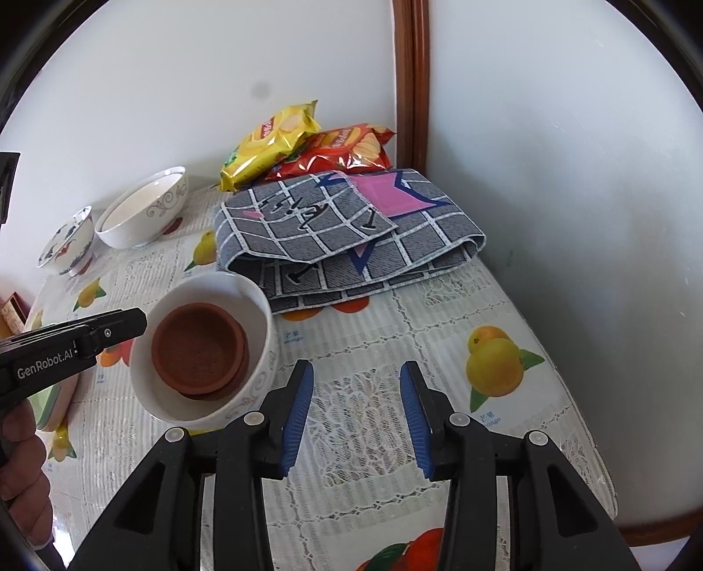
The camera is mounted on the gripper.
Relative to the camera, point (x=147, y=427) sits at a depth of 16.7 centimeters.
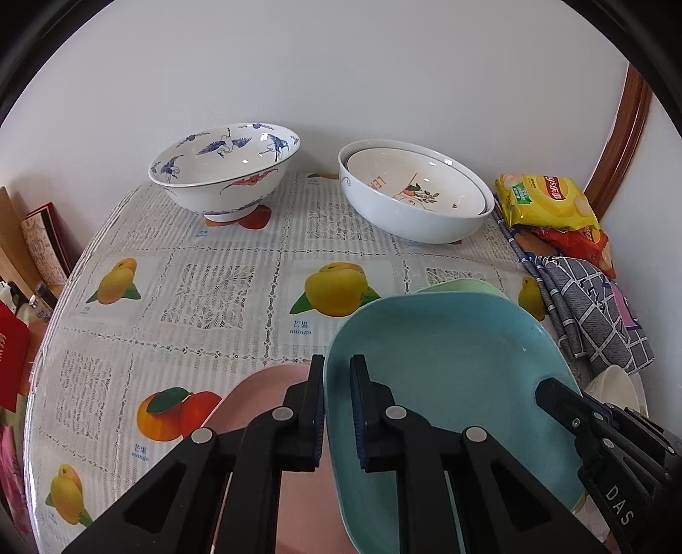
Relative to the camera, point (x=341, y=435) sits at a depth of 10.3 centimeters.
